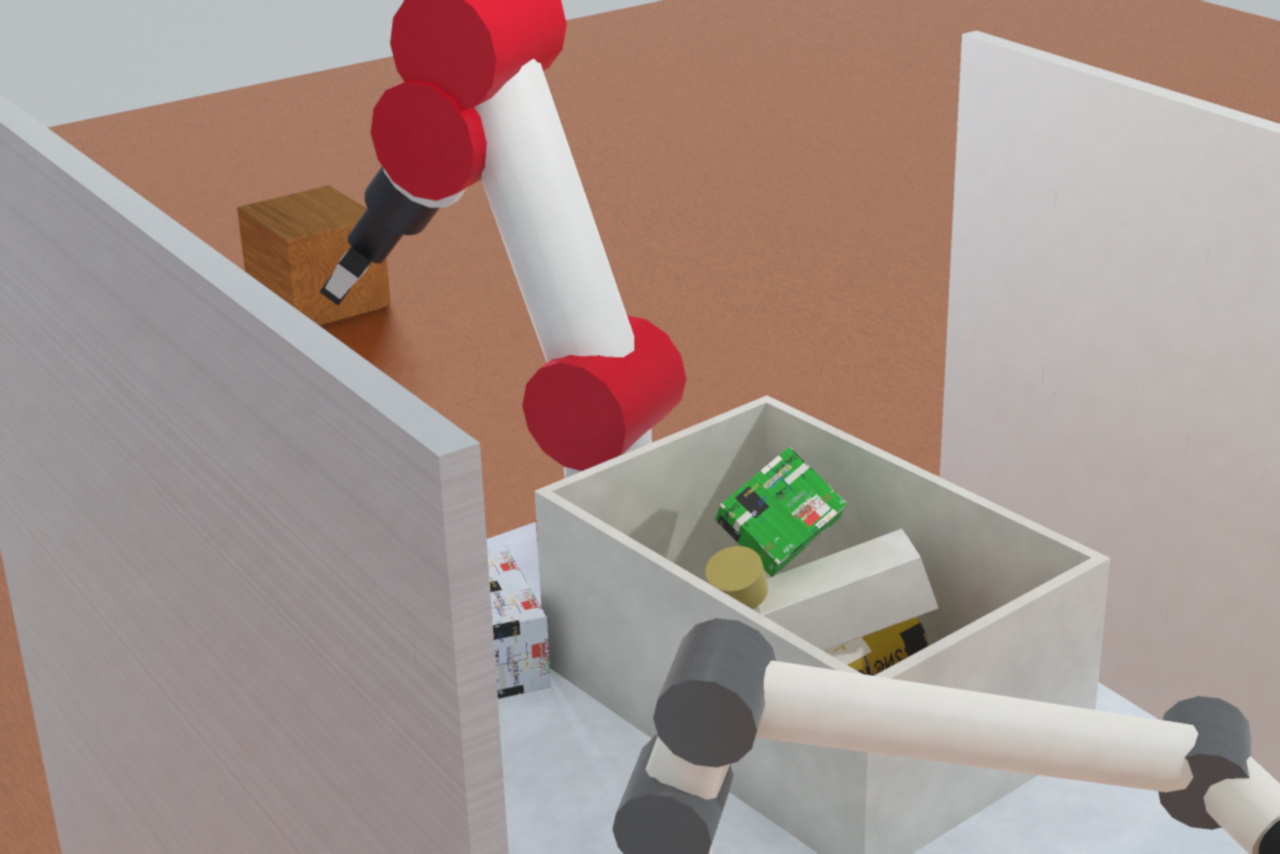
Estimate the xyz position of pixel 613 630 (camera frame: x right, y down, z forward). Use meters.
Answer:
(-0.021, 0.164, 1.577)

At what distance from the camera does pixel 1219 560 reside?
191.0 centimetres

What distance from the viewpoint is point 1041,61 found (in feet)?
6.306

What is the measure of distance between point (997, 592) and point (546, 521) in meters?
0.370

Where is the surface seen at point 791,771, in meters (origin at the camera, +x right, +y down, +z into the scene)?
(0.112, 0.254, 1.445)

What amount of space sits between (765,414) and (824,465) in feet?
0.253

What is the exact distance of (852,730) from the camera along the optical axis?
118.2 centimetres

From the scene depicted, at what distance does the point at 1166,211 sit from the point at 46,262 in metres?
1.061

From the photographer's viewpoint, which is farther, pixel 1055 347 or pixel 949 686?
pixel 1055 347

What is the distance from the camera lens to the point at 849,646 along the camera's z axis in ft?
5.176

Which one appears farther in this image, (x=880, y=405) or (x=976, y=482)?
(x=880, y=405)

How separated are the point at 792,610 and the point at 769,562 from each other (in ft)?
0.236

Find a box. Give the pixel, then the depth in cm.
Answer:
[780, 510], 161.3 cm

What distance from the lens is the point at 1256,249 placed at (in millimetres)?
1765

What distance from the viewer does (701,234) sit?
4.949 meters

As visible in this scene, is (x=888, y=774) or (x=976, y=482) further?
(x=976, y=482)

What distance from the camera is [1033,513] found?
212.1 cm

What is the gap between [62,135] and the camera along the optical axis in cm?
578.0
